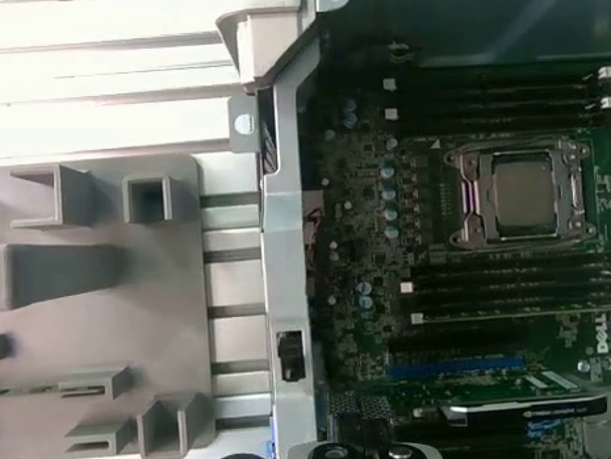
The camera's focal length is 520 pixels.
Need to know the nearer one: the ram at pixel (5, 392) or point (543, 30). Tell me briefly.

Point (543, 30) is the nearer one.

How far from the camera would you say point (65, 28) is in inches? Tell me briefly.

About 15.0 in.

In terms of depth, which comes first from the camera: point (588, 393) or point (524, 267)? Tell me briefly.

Point (588, 393).

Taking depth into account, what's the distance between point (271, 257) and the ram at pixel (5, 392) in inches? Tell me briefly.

Close to 10.6 in.

